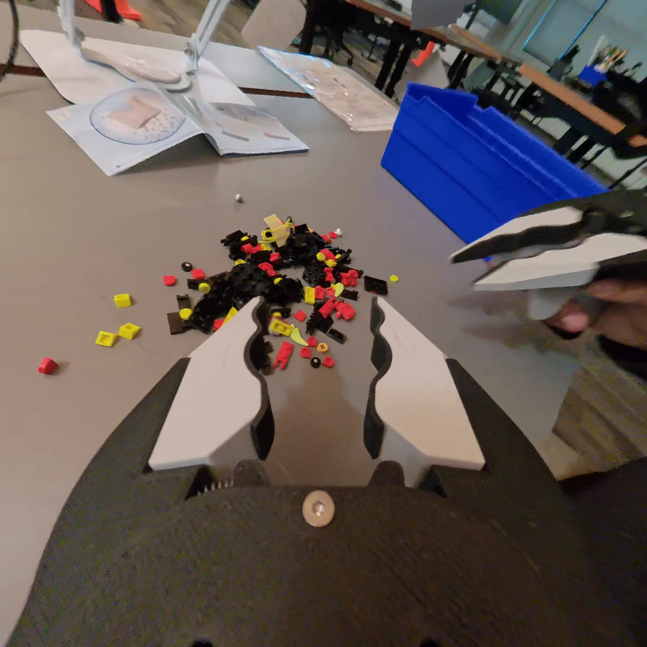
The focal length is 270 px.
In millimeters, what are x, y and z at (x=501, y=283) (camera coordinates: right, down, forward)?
(118, -26, 180)

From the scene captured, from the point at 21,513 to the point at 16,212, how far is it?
19.8cm

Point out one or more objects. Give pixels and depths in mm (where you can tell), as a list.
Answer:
- open instruction booklet [168,133]: 263 mm
- clear plastic bag [329,87]
- blue bin [472,164]: 333 mm

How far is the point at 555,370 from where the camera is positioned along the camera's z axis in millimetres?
294

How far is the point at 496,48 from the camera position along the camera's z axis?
15.694 ft

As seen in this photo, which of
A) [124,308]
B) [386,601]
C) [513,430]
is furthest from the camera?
[124,308]

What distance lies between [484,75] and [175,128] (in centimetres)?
504.0

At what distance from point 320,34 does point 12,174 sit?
3903 mm

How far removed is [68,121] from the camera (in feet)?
0.829

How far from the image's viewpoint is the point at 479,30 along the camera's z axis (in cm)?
457.8

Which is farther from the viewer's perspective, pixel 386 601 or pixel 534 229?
pixel 534 229

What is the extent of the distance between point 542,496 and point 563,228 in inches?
8.76

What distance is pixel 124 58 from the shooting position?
0.330m

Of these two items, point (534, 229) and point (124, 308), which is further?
point (534, 229)

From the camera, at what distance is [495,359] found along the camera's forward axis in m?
0.273

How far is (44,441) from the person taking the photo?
134mm

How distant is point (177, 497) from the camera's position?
0.181 feet

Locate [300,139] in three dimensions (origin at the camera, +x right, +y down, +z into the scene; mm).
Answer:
(-34, -267, 395)
